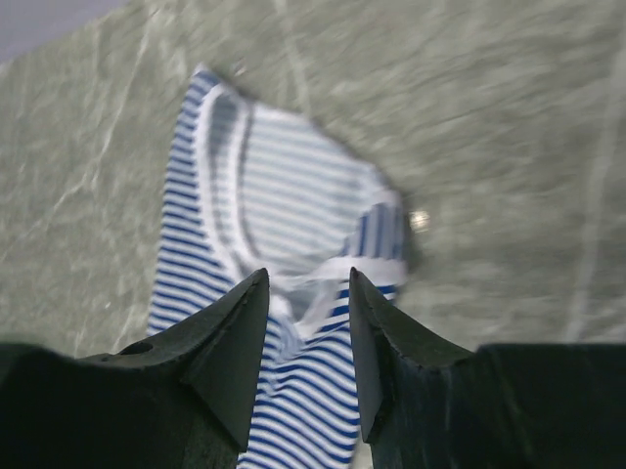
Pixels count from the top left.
[request] How far is it, along the gripper's heading, from the fingertips to the striped cloth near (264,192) in centimetres?
[reply] 12.3 centimetres
[request] Gripper needs to go left or right to reach the striped cloth?
[reply] left
